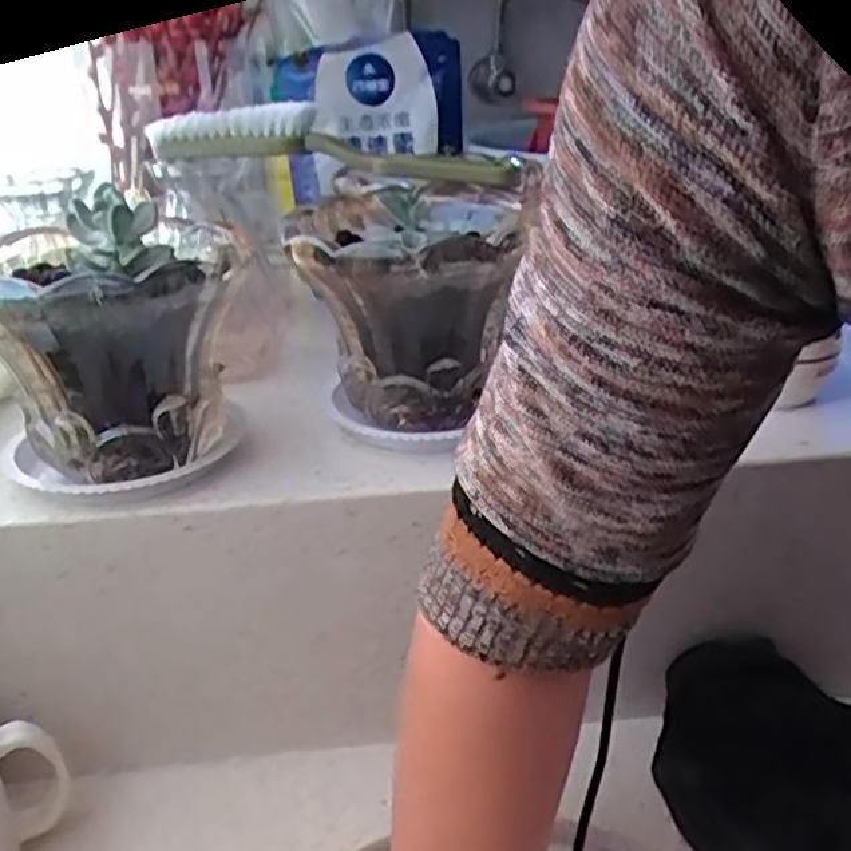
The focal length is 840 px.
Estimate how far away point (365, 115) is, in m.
0.69
